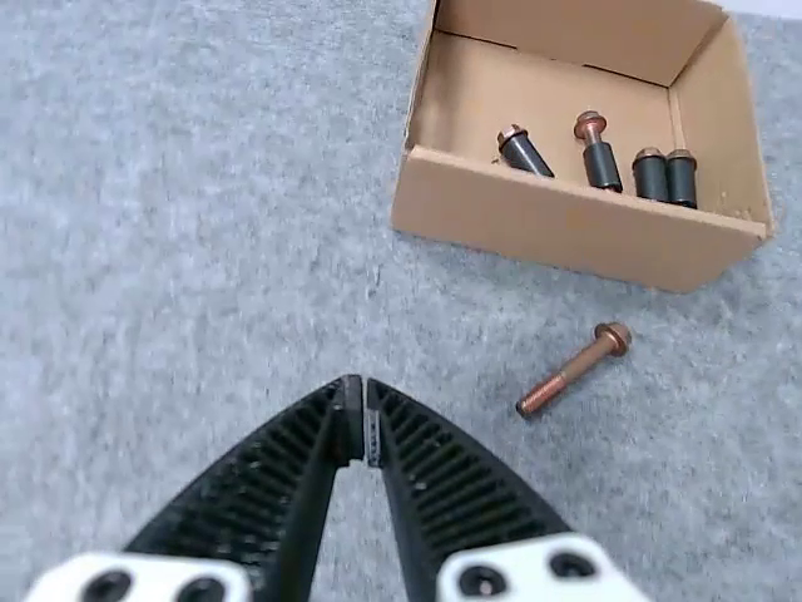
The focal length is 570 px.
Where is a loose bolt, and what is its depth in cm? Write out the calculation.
Pixel: (575, 369)
Opposite edges: (536, 410), (625, 326)
Span in the image = sqrt((625 - 536)**2 + (410 - 326)**2) = 122 px
True span ~ 6.2 cm
Distance from the camera = focal length * true span / span in the image = 570 * 6.2 / 122 = 29.0 cm
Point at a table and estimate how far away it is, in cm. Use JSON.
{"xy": [189, 188], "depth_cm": 31.1}
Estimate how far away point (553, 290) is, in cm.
29.8
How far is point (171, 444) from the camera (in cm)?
25.2
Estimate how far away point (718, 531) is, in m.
0.252
